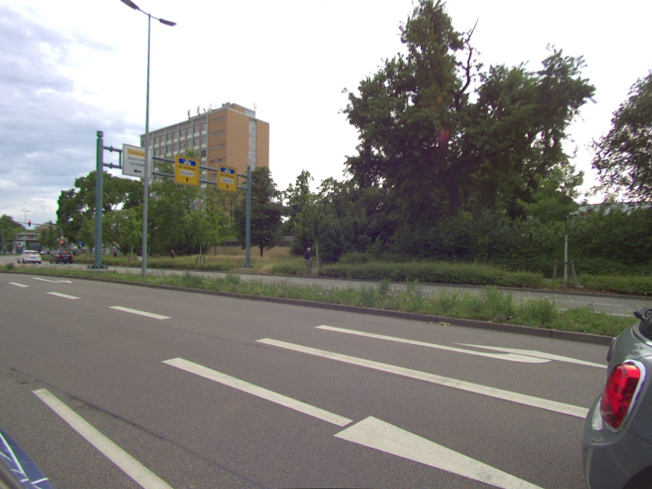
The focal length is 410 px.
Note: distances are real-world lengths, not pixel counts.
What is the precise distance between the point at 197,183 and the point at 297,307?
767 inches

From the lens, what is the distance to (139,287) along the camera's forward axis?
53.8 feet

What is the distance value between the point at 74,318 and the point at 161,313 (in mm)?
1811

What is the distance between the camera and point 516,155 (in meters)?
24.3

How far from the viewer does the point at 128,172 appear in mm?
23444

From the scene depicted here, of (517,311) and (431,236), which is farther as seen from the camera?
(431,236)

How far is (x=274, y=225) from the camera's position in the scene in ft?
161

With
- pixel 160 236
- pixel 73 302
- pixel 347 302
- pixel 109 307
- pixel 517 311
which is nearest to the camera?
pixel 517 311

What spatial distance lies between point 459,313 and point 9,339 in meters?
7.98

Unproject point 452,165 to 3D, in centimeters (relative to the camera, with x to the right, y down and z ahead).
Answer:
(867, -528, 2774)

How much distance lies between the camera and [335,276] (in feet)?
78.4

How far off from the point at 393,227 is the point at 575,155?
27.2m

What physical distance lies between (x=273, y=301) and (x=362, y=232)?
1134 inches

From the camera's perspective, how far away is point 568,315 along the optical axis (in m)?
7.49

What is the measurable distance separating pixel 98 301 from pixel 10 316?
2501 mm

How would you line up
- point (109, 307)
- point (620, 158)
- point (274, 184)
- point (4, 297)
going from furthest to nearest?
point (274, 184) → point (620, 158) → point (4, 297) → point (109, 307)

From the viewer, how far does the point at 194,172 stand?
26.9 meters

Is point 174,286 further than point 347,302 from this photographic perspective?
Yes

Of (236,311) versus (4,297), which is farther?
(4,297)

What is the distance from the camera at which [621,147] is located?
823 inches

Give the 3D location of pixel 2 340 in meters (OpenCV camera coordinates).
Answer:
(-5.46, 1.57, 6.91)

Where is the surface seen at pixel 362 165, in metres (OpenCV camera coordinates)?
(2.69, -5.73, 30.17)

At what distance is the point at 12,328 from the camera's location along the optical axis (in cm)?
800
